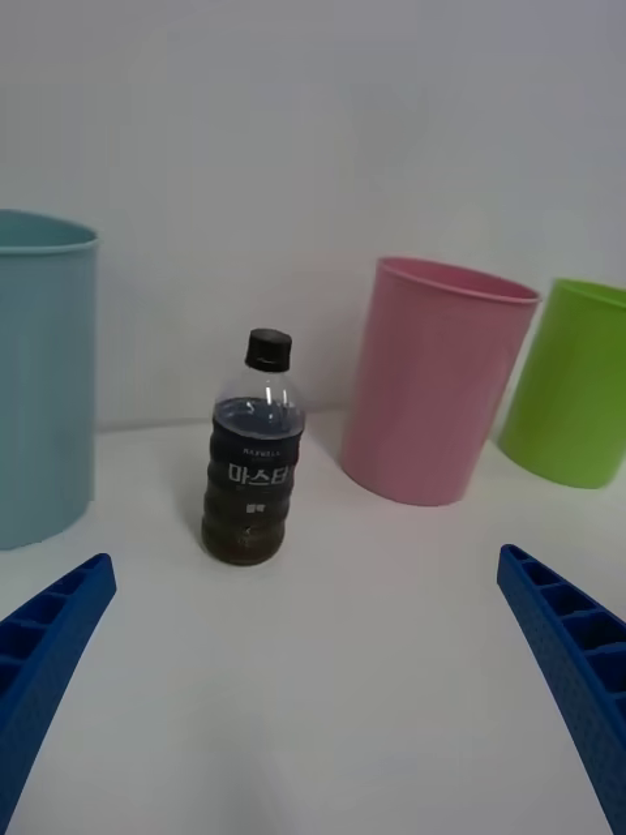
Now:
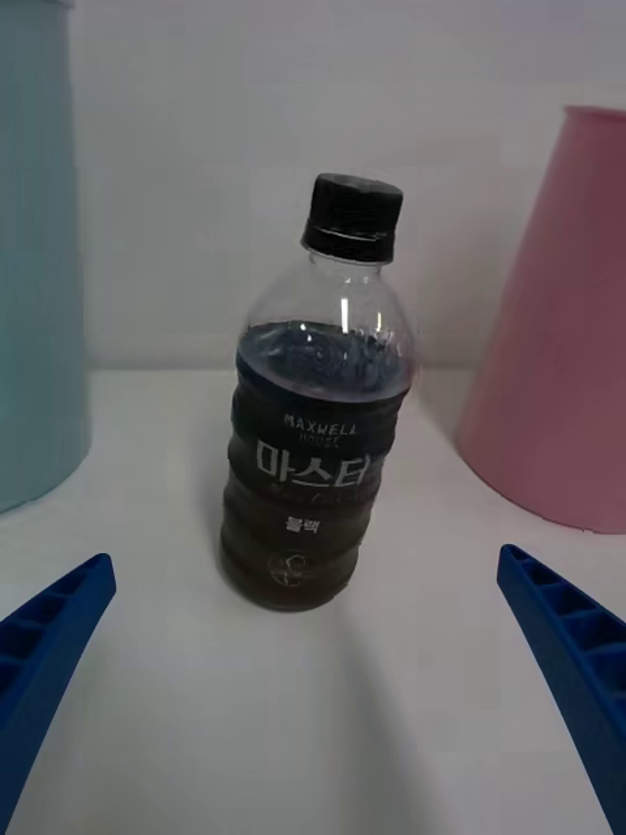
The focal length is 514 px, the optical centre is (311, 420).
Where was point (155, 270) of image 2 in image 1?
[121, 360]
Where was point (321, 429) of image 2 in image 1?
[262, 454]
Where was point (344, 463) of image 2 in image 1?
[275, 470]
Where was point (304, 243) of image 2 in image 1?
[246, 362]
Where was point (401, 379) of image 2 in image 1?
[300, 425]
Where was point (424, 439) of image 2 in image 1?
[318, 459]
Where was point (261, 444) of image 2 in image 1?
[231, 465]
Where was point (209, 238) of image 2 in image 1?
[158, 336]
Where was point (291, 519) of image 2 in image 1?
[249, 506]
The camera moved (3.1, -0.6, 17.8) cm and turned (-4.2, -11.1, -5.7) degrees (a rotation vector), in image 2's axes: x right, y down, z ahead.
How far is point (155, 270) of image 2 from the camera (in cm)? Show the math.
In image 1: (121, 360)
Lens distortion: small
With the camera's turn undone = (121, 360) rotated by (4.2, 11.1, 5.7) degrees = (235, 312)
Disparity in x = 235 - 155 = 80 px
Pixels from centre = 235 - 311 = -76 px
Depth = (focal length · move right - pixels from centre · move ahead) / disparity = (514 · 3.1 - (-76) · 17.8) / 80 = (1593.4 - (-1352.8)) / 80 = 2946.2 / 80 = 36.8 cm
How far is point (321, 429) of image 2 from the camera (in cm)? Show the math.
In image 1: (262, 454)
Lens distortion: small
With the camera's turn undone = (262, 454) rotated by (4.2, 11.1, 5.7) degrees = (361, 416)
Disparity in x = 361 - 321 = 40 px
Pixels from centre = 361 - 311 = 50 px
Depth = (focal length · move right - pixels from centre · move ahead) / disparity = (514 · 3.1 - 50 · 17.8) / 40 = (1593.4 - 890) / 40 = 703.4 / 40 = 17.6 cm
